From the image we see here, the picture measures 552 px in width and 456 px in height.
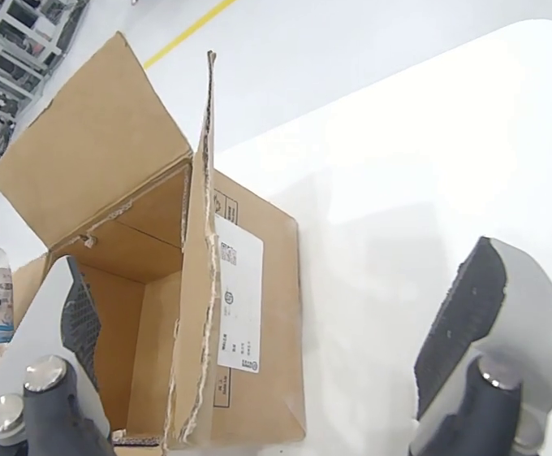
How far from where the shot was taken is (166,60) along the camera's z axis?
248.0cm

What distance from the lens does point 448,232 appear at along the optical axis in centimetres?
34.2

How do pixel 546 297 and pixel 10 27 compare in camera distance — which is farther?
pixel 10 27

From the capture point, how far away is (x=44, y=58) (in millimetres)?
4231

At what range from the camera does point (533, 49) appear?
0.347 meters

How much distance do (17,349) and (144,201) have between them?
0.342m

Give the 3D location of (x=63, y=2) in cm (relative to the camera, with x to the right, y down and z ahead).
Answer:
(-237.2, -248.9, 429.0)

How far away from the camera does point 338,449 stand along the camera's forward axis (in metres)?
0.337

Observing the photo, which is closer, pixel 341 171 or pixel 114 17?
pixel 341 171

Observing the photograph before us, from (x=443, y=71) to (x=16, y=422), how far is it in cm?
44.4

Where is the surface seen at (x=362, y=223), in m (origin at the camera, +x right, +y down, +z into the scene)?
(0.086, -0.003, 0.404)

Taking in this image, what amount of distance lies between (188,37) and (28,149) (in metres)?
2.260

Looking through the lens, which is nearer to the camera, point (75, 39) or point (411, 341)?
point (411, 341)

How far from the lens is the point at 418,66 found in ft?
1.399

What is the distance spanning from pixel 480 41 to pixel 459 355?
405 millimetres

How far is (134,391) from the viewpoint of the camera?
493 millimetres

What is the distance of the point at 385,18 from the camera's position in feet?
4.544

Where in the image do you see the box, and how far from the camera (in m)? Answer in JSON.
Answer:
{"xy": [244, 319], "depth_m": 0.332}
